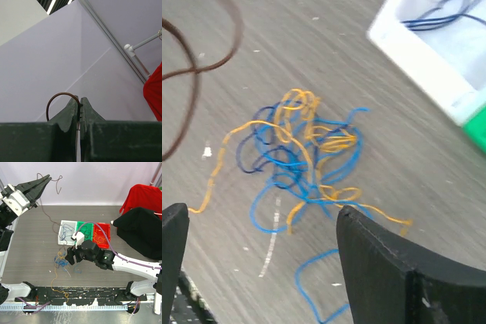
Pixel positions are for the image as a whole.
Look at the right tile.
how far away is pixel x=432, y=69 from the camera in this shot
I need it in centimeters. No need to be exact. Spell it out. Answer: thirty centimetres
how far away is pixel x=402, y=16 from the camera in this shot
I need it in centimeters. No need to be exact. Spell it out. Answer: thirty-two centimetres
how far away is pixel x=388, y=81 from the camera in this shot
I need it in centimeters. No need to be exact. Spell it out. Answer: thirty-five centimetres
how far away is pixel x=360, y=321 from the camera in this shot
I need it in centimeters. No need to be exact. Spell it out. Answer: eleven centimetres
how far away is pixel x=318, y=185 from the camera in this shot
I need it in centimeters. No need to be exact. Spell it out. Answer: thirty-three centimetres
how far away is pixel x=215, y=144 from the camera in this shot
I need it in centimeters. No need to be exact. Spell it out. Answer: thirty-six centimetres
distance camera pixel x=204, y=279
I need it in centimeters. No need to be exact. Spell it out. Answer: thirty-two centimetres
